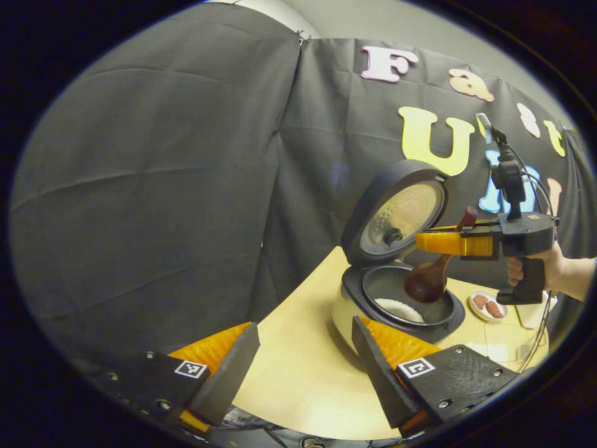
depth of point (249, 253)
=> 87.1 cm
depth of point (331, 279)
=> 63.7 cm
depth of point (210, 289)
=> 72.5 cm
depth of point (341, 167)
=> 82.2 cm
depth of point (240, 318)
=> 89.5 cm
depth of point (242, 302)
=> 89.2 cm
